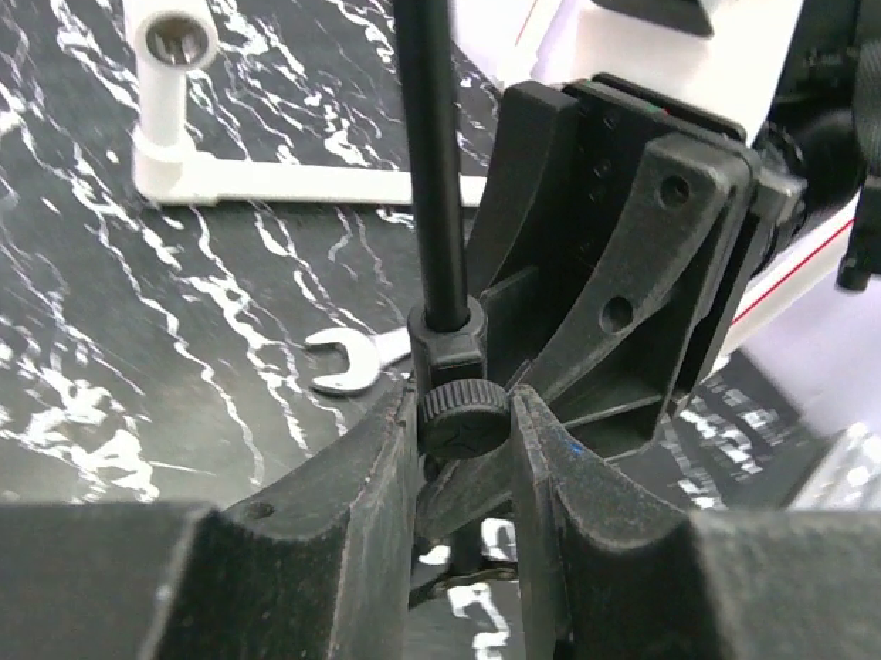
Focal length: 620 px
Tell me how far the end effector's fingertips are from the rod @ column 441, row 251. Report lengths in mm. approx 40 millimeters
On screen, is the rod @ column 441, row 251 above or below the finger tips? above
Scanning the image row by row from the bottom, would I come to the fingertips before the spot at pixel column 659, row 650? no
